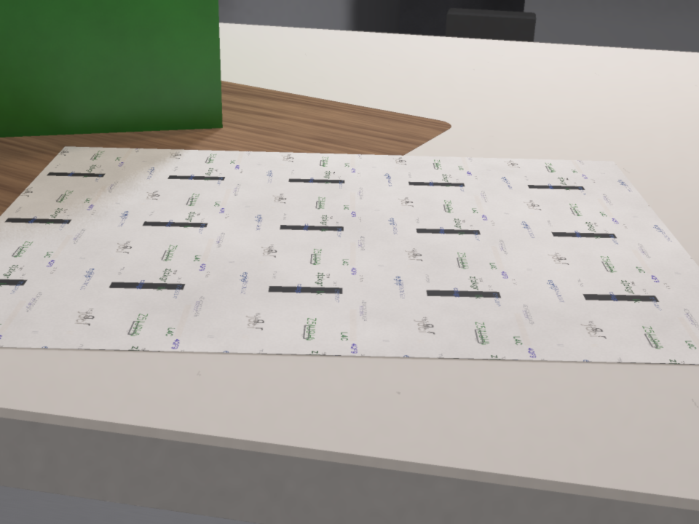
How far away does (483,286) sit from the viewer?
34.8 cm

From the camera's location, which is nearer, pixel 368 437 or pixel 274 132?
pixel 368 437

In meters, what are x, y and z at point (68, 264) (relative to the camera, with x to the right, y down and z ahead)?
(-0.111, 0.001, 0.355)

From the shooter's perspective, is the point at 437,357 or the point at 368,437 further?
the point at 437,357

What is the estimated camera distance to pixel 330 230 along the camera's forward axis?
0.393m

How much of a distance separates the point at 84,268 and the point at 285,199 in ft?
0.356

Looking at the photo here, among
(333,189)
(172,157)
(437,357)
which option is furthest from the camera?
(172,157)

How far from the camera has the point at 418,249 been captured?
378 mm

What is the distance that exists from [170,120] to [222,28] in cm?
30.9

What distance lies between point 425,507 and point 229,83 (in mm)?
429

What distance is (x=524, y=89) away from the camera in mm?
628

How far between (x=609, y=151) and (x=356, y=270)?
0.218 metres

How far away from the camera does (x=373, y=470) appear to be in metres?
0.250

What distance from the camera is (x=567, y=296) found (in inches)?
13.46

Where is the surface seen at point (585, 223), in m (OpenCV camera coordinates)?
(0.107, -0.018, 0.409)

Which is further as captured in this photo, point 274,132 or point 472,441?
point 274,132

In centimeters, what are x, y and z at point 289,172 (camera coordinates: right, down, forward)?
(-3.1, -4.5, 45.9)

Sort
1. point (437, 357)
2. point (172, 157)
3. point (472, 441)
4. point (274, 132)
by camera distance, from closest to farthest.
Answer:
point (472, 441) < point (437, 357) < point (172, 157) < point (274, 132)

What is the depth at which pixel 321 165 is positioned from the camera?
0.470m

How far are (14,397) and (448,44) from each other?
567 millimetres

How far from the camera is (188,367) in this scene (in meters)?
0.290

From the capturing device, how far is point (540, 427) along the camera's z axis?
0.871 feet

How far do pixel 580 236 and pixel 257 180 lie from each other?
0.521 feet
